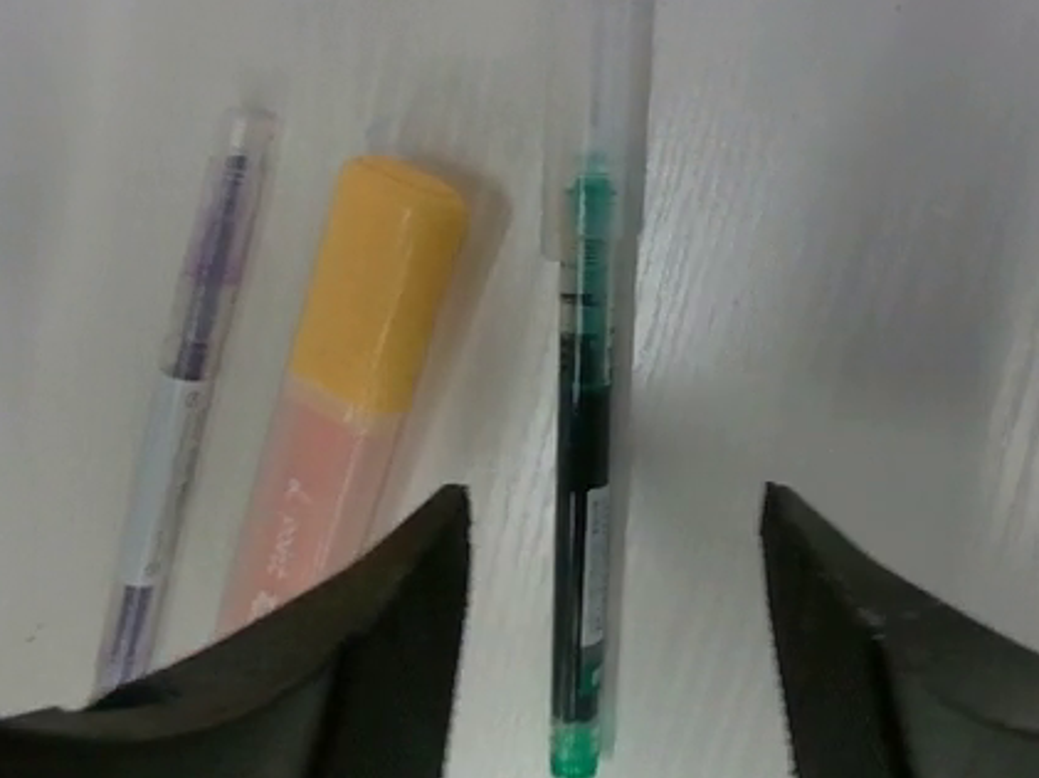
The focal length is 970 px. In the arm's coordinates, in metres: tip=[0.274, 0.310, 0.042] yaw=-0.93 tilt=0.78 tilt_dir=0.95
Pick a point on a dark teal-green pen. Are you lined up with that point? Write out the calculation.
Dark teal-green pen: pixel (578, 497)
Going straight down, the gripper lands at: (653, 473)
Error right in the picture ≈ -0.012 m
Error up in the picture ≈ -0.004 m
Picture right, in the arm's axes = (cos(yaw), sin(yaw)) = (cos(-0.93), sin(-0.93)) = (0.598, -0.802)
Picture up, in the arm's axes = (-sin(yaw), cos(yaw)) = (0.802, 0.598)
Move = error right * picture right + error up * picture up = -0.012 * (0.598, -0.802) + (-0.004) * (0.802, 0.598) = (-0.010, 0.007) m
New position = tip + move = (0.274, 0.310) + (-0.010, 0.007) = (0.264, 0.317) m
Distance to move = sqrt((-0.010)^2 + 0.007^2) = 0.012 m
Lined up (within 0.02 m)? 0.012 < 0.02, so yes
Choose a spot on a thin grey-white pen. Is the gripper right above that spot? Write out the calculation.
Thin grey-white pen: pixel (173, 423)
Going straight down, the gripper lands at: (653, 473)
Error right in the picture ≈ -0.099 m
Error up in the picture ≈ 0.005 m
Picture right, in the arm's axes = (cos(yaw), sin(yaw)) = (cos(-0.93), sin(-0.93)) = (0.598, -0.802)
Picture up, in the arm's axes = (-sin(yaw), cos(yaw)) = (0.802, 0.598)
Move = error right * picture right + error up * picture up = -0.099 * (0.598, -0.802) + 0.005 * (0.802, 0.598) = (-0.055, 0.082) m
New position = tip + move = (0.274, 0.310) + (-0.055, 0.082) = (0.219, 0.392) m
Distance to move = sqrt((-0.055)^2 + 0.082^2) = 0.099 m
Lined up (within 0.02 m)? 0.099 >= 0.02, so no
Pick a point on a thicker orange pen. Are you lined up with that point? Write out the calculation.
Thicker orange pen: pixel (309, 497)
Going straight down, the gripper lands at: (653, 473)
Error right in the picture ≈ -0.065 m
Error up in the picture ≈ -0.007 m
Picture right, in the arm's axes = (cos(yaw), sin(yaw)) = (cos(-0.93), sin(-0.93)) = (0.598, -0.802)
Picture up, in the arm's axes = (-sin(yaw), cos(yaw)) = (0.802, 0.598)
Move = error right * picture right + error up * picture up = -0.065 * (0.598, -0.802) + (-0.007) * (0.802, 0.598) = (-0.044, 0.048) m
New position = tip + move = (0.274, 0.310) + (-0.044, 0.048) = (0.230, 0.358) m
Distance to move = sqrt((-0.044)^2 + 0.048^2) = 0.065 m
Lined up (within 0.02 m)? 0.065 >= 0.02, so no
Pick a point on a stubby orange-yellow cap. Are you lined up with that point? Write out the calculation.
Stubby orange-yellow cap: pixel (388, 275)
Going straight down, the gripper lands at: (653, 473)
Error right in the picture ≈ -0.042 m
Error up in the picture ≈ 0.035 m
Picture right, in the arm's axes = (cos(yaw), sin(yaw)) = (cos(-0.93), sin(-0.93)) = (0.598, -0.802)
Picture up, in the arm's axes = (-sin(yaw), cos(yaw)) = (0.802, 0.598)
Move = error right * picture right + error up * picture up = -0.042 * (0.598, -0.802) + 0.035 * (0.802, 0.598) = (0.003, 0.055) m
New position = tip + move = (0.274, 0.310) + (0.003, 0.055) = (0.277, 0.365) m
Distance to move = sqrt(0.003^2 + 0.055^2) = 0.055 m
Lined up (within 0.02 m)? 0.055 >= 0.02, so no
